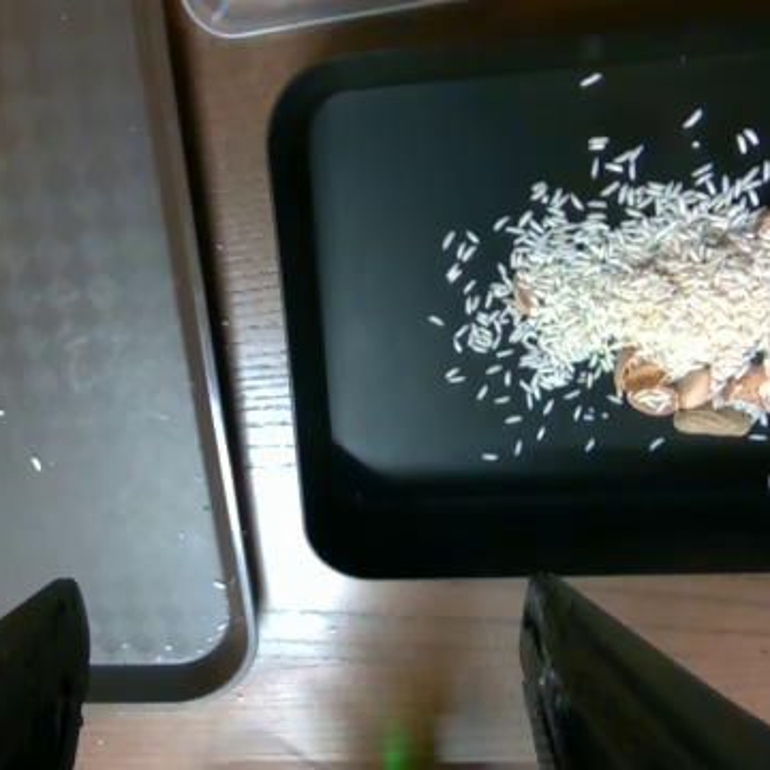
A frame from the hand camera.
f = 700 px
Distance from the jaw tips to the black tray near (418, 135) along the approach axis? 7.3in
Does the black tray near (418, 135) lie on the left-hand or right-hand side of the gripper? right
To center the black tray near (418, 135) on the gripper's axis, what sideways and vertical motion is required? 1.7in to the right; 1.9in up
